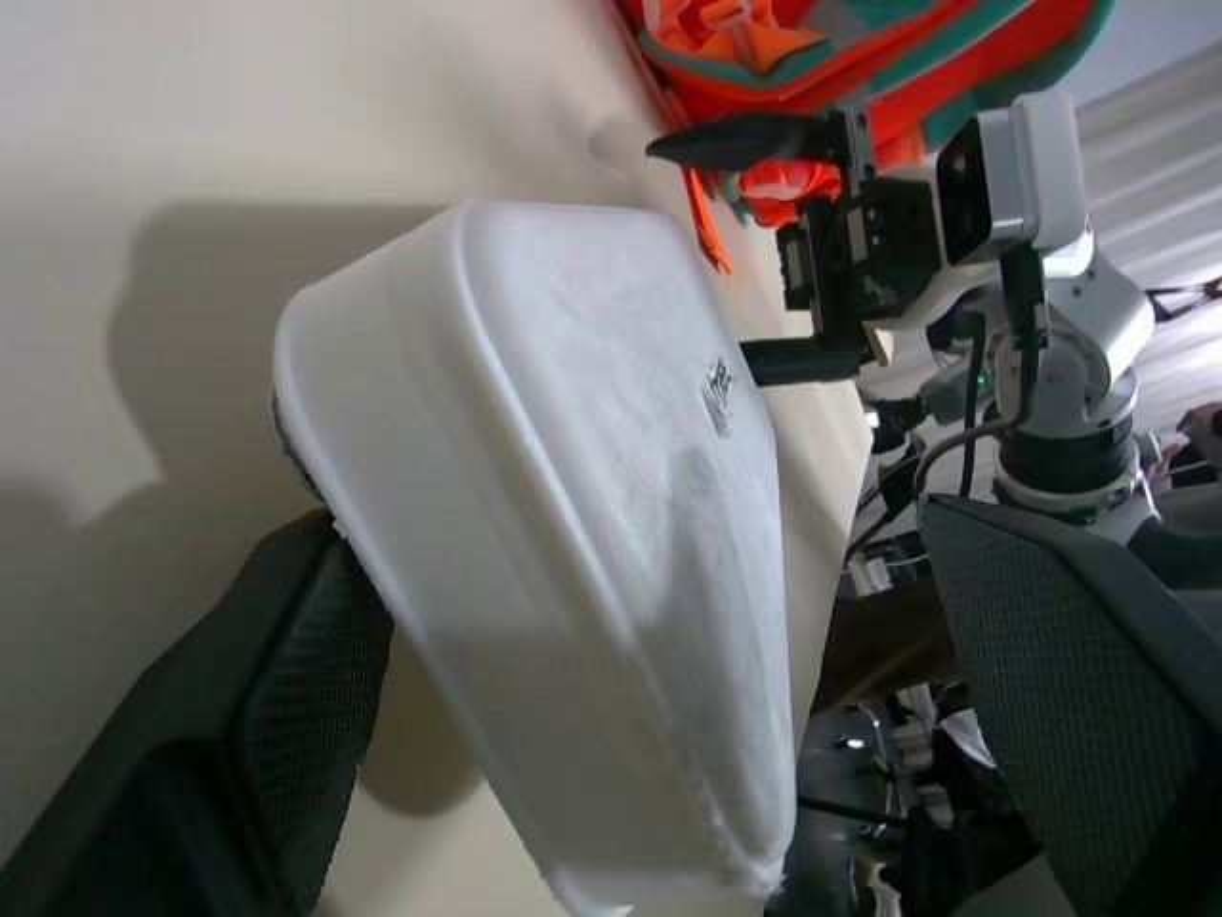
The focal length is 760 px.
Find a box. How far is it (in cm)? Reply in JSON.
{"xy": [556, 556], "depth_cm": 7.2}
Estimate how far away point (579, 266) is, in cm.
9.7
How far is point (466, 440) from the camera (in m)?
0.07
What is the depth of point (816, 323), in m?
0.29
